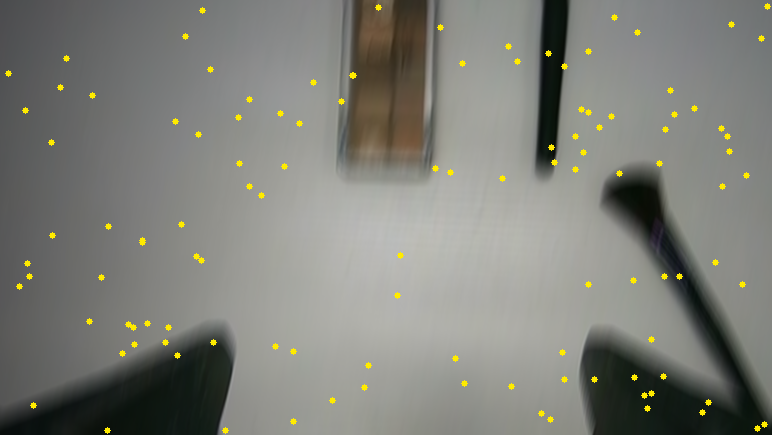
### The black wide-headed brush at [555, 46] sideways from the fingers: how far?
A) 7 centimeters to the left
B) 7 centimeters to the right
B

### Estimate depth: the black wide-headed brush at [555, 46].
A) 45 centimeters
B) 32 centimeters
B

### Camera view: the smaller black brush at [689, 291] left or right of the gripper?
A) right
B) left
A

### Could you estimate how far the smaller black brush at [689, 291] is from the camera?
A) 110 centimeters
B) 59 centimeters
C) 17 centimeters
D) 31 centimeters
D

